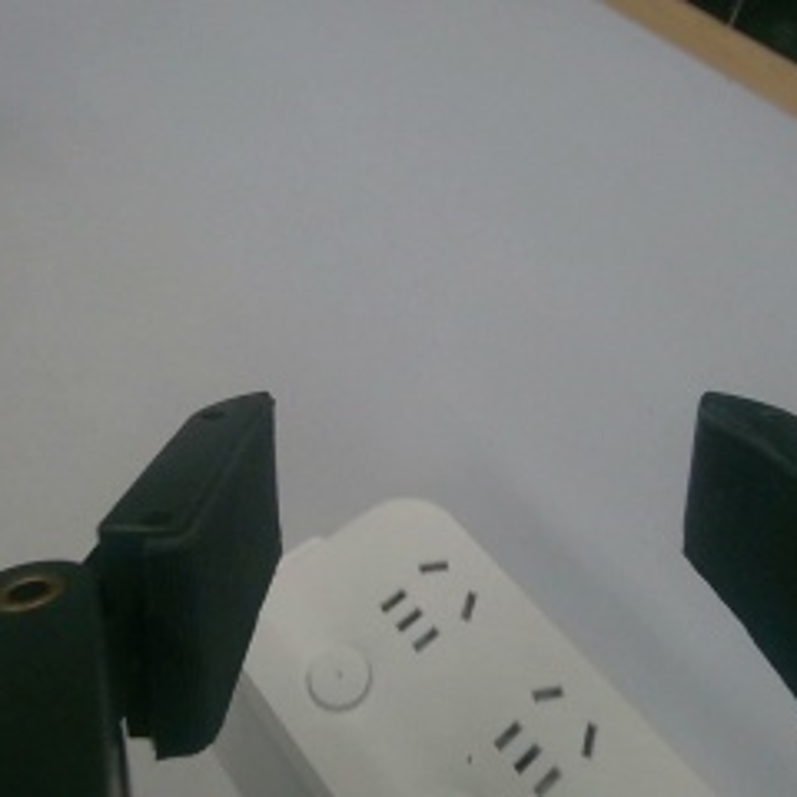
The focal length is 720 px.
<question>Before I pick it up, is the round button wider than 1 inch?
1: Yes
2: No</question>
<answer>2</answer>
